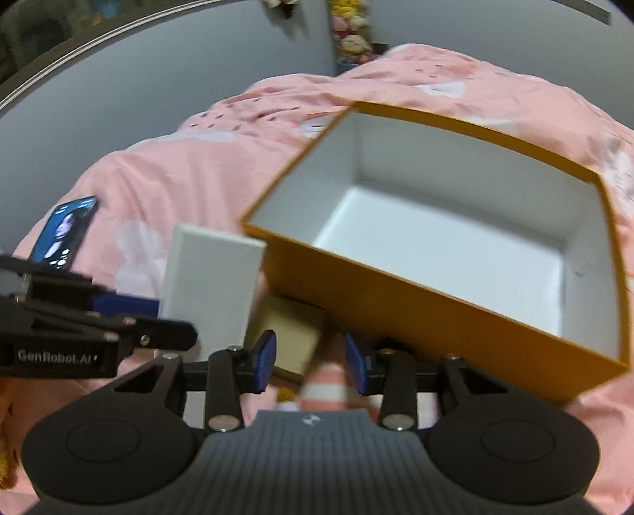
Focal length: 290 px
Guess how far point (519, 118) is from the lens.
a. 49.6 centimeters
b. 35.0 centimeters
b. 35.0 centimeters
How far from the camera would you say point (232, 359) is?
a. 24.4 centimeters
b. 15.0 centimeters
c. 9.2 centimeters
c. 9.2 centimeters
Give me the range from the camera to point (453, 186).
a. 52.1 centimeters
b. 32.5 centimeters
b. 32.5 centimeters
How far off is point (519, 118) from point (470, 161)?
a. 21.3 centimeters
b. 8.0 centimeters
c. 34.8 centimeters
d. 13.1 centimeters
a. 21.3 centimeters
